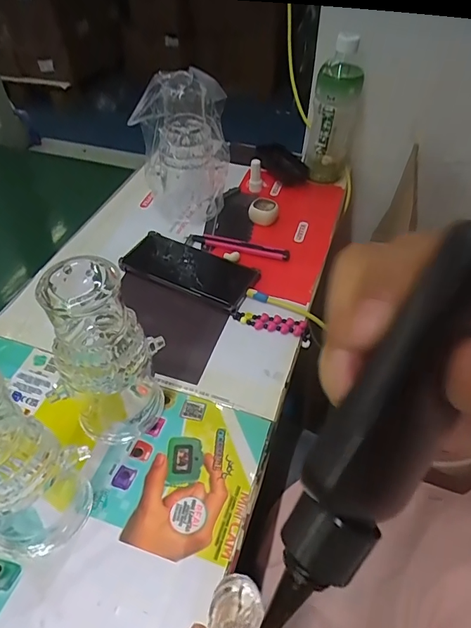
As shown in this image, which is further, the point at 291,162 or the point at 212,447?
the point at 291,162

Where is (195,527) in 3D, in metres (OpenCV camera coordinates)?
(-0.033, 0.172, 0.352)

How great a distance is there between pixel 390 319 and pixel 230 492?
0.968 ft

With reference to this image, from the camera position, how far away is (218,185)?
0.622 metres

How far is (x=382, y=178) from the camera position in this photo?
2.608ft

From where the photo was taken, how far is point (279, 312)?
511 mm

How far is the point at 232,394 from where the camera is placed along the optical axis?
1.432ft

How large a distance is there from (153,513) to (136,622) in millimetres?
74

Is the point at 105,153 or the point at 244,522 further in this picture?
the point at 105,153

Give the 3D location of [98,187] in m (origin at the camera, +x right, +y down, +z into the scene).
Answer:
(-0.276, -0.255, 0.877)

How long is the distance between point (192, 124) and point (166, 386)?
344 mm

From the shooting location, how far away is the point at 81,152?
89.2cm

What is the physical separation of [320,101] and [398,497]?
0.589 meters

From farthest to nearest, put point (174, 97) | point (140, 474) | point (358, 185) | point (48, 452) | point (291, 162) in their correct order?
point (358, 185)
point (291, 162)
point (174, 97)
point (140, 474)
point (48, 452)

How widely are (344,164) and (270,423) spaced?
18.33 inches

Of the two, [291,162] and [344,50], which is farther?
[291,162]

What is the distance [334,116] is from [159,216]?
28.6cm

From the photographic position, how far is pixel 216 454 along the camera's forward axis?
39.4 centimetres

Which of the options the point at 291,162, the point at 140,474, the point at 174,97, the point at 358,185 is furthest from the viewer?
the point at 358,185

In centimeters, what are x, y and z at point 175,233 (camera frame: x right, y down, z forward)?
(-8.4, -11.2, 60.7)

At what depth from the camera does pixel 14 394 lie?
433mm

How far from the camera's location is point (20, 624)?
30.7 centimetres

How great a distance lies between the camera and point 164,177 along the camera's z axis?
595 millimetres
